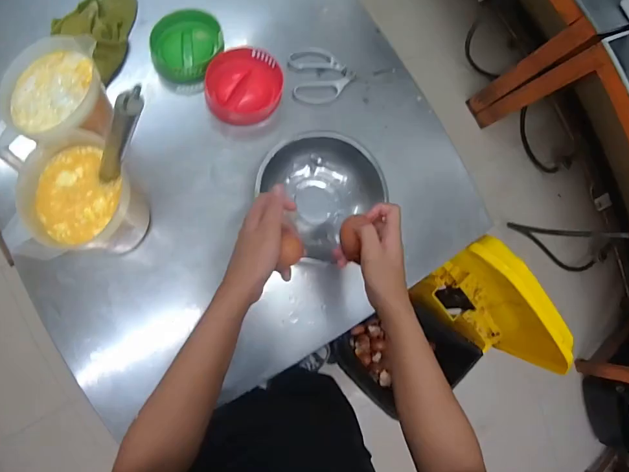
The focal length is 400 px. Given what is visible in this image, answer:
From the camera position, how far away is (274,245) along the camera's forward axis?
437 mm

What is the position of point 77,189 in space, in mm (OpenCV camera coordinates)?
(-267, -55, 395)

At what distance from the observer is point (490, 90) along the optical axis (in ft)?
4.90

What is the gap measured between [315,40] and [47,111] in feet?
1.55

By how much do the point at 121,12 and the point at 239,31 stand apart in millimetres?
222

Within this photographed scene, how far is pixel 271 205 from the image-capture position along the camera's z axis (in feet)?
1.48

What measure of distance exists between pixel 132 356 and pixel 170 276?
5.47 inches

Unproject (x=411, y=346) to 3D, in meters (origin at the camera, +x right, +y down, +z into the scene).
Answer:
(0.114, 0.129, 0.450)

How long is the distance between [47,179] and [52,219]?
4.7 cm

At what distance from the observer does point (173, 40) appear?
59.2 cm

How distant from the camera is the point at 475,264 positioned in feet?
3.17

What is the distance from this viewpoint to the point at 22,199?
1.159 feet

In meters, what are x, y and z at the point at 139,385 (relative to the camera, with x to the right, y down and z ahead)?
(-0.270, 0.229, 0.546)

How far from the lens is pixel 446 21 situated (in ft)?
5.58

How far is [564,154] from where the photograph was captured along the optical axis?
1.73 meters

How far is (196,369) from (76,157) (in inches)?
10.83

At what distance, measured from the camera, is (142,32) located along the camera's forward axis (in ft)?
1.97

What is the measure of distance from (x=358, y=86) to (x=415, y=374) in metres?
0.49
